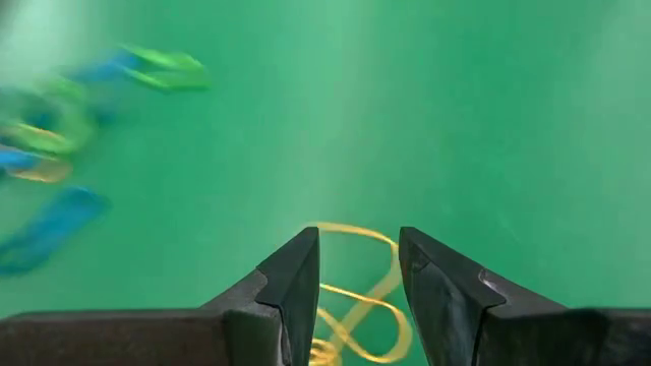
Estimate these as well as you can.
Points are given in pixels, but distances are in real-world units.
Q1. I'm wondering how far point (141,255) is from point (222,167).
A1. 7.3 cm

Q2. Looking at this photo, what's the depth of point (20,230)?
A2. 21.6 cm

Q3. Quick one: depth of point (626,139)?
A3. 20.3 cm

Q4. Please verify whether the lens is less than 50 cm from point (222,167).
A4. yes

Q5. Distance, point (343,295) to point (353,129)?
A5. 10.6 cm

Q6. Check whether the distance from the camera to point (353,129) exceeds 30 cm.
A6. no

